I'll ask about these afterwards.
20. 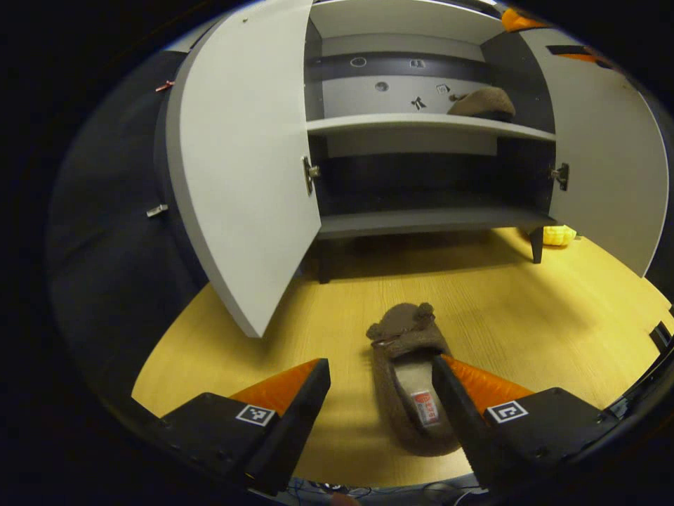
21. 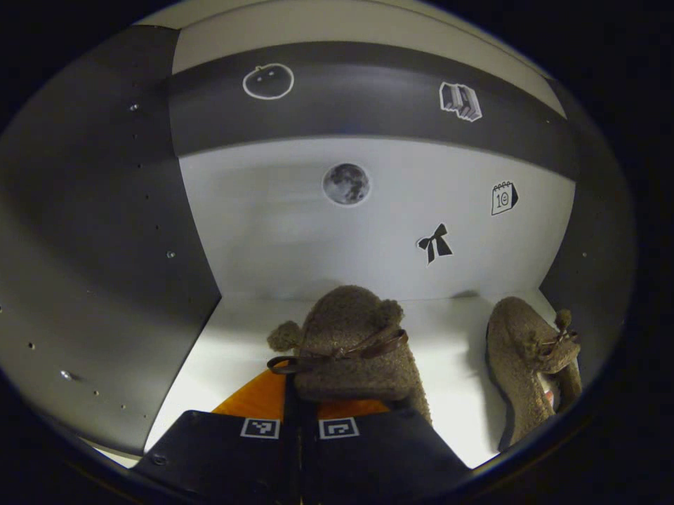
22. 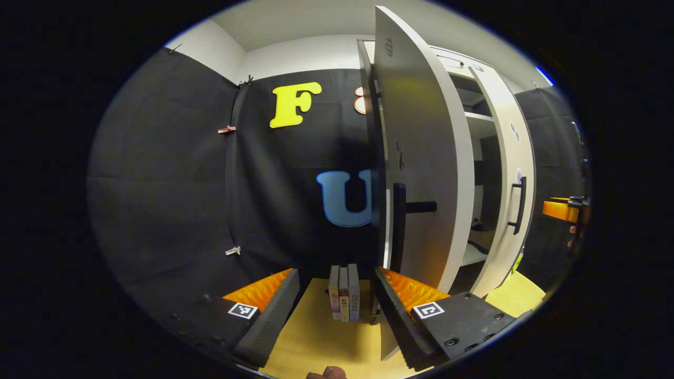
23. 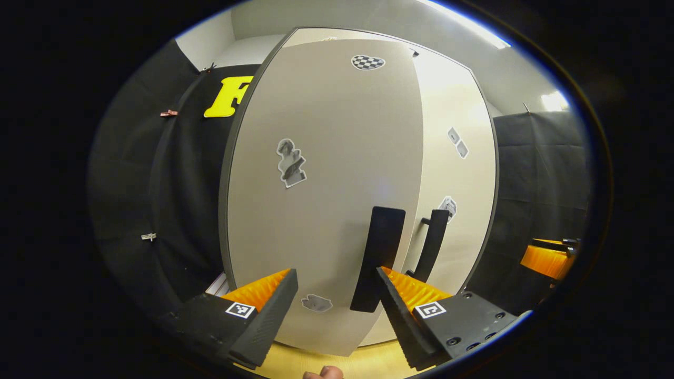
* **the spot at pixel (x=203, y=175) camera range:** 63 centimetres.
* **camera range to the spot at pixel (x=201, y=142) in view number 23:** 61 centimetres.
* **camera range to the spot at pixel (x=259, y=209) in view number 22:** 85 centimetres.
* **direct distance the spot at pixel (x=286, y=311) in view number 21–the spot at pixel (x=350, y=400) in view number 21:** 19 centimetres.
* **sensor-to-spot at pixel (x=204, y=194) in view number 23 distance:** 64 centimetres.
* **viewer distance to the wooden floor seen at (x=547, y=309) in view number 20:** 25 centimetres.
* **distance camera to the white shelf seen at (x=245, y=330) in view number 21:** 23 centimetres.
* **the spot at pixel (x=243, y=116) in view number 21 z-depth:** 14 centimetres.
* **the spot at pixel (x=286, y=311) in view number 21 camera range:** 26 centimetres.
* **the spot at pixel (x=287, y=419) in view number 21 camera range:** 7 centimetres.
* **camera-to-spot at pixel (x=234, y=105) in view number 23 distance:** 65 centimetres.
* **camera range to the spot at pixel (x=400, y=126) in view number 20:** 34 centimetres.
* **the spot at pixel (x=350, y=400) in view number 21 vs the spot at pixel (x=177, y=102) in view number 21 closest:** The spot at pixel (x=350, y=400) in view number 21.
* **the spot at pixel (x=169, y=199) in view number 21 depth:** 16 centimetres.
